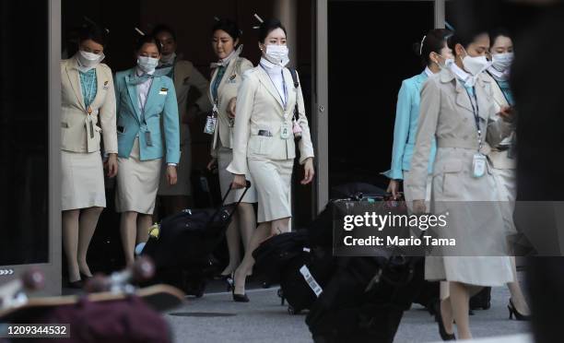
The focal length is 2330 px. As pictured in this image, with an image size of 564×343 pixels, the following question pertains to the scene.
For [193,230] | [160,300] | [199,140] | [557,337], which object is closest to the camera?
[557,337]

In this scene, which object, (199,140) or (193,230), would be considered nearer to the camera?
(193,230)

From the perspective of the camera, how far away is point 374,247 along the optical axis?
11606 millimetres

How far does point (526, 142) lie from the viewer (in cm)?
470

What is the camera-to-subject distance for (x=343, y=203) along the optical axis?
40.6 feet

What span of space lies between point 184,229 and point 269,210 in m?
0.75

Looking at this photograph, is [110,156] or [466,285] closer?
[466,285]

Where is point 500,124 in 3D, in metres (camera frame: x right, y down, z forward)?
(1.20, -0.26, 12.77)

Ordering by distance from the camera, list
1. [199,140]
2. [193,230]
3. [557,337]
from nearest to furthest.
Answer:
[557,337]
[193,230]
[199,140]

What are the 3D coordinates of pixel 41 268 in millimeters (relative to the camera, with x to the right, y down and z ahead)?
(-1663, 671, 16075)

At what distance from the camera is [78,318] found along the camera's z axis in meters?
4.87

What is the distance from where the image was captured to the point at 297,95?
668 inches

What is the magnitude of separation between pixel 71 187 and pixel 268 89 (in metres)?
1.79

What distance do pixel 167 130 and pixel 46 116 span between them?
6.57ft

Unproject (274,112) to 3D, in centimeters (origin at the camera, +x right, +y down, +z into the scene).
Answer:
(-6, -42, 1657)

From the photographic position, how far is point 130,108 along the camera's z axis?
59.3ft

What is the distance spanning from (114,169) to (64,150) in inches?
29.9

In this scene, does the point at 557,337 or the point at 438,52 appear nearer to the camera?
the point at 557,337

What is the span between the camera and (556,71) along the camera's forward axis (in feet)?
14.8

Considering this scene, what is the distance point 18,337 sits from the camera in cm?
524

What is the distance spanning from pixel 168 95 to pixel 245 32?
16.3ft

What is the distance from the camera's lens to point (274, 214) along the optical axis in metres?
16.5

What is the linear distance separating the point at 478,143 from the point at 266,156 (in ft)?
13.8
